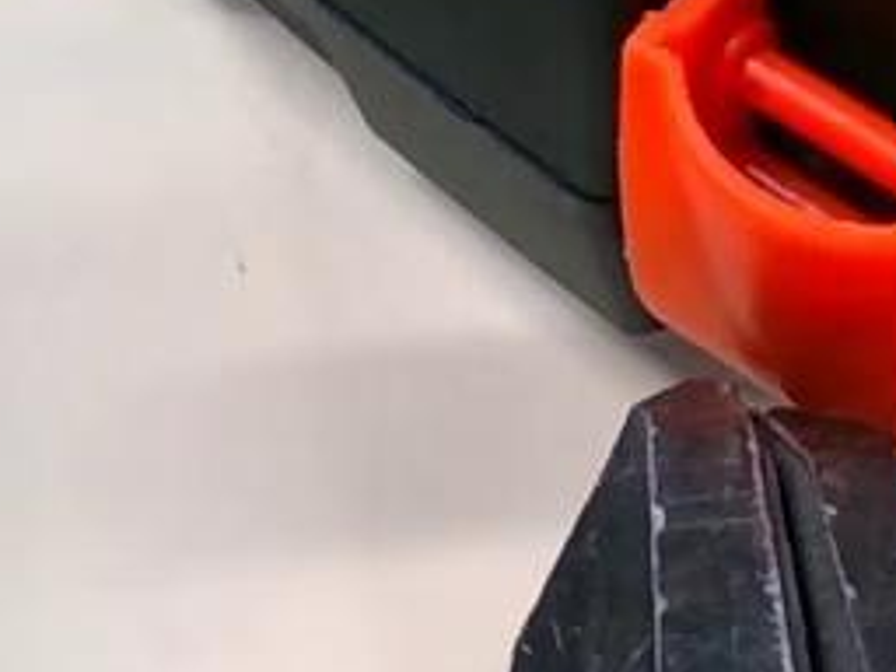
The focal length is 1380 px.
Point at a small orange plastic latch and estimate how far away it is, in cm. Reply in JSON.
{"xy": [820, 246], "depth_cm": 8.1}
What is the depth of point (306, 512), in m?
0.137
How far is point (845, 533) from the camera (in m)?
0.078
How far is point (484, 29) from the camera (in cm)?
10.9
